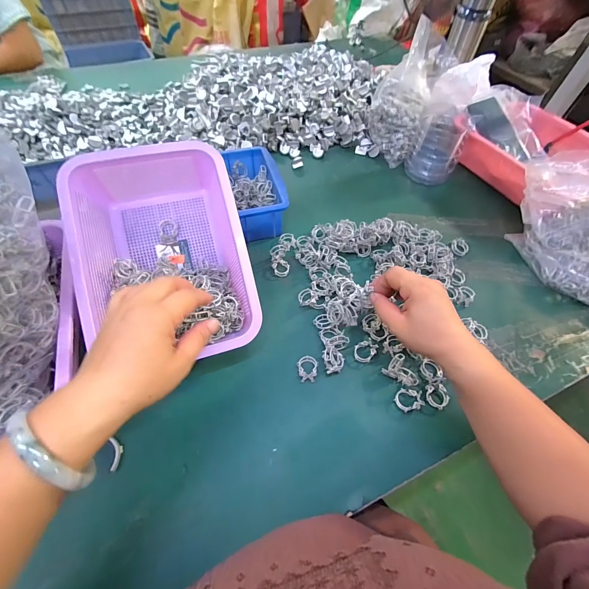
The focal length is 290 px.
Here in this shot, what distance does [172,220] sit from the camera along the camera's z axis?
16.62 inches

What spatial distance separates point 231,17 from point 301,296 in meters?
2.058

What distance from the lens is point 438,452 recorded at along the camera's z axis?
332 mm

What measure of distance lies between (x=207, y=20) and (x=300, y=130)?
5.849 feet

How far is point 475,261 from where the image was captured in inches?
19.51

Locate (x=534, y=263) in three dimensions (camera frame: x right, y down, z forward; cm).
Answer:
(40.3, -5.1, 47.9)

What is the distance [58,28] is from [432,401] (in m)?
2.841

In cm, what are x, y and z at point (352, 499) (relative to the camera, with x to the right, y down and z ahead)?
(6.2, 21.5, 30.3)

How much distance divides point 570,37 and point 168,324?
2079 millimetres

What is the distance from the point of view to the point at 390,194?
59.2 centimetres

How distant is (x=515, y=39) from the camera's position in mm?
1479

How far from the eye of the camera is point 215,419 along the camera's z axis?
0.345 m

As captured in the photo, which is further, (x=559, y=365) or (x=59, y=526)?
(x=559, y=365)

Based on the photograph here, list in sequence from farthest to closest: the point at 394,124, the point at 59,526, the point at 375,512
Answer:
1. the point at 394,124
2. the point at 375,512
3. the point at 59,526

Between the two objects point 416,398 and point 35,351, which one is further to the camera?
point 416,398

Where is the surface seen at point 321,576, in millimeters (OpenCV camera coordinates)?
(20, 199, 204)

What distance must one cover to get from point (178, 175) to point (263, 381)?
0.308 metres

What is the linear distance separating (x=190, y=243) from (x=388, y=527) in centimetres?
45.7

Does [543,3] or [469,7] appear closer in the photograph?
[469,7]

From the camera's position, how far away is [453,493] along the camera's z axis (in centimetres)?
90.1

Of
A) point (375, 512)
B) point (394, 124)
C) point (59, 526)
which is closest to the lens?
point (59, 526)

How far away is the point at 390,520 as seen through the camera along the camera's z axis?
14.99 inches

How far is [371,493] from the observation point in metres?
0.305
